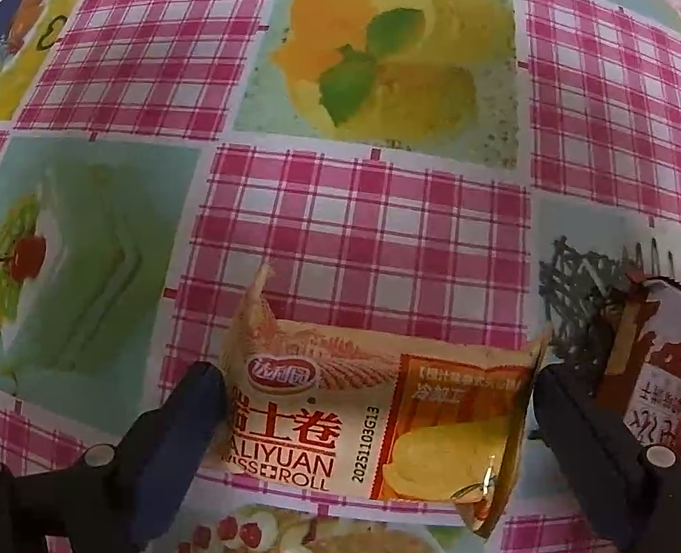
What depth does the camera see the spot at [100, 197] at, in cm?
That's 15.3 centimeters.
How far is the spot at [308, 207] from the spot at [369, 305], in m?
I get 0.041 meters.
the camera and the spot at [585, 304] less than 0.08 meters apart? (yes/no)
No
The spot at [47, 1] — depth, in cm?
I'd estimate 18.4 centimeters.
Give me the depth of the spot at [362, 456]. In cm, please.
Its depth is about 9.6 centimeters.
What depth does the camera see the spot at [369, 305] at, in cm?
I'd estimate 14.3 centimeters.
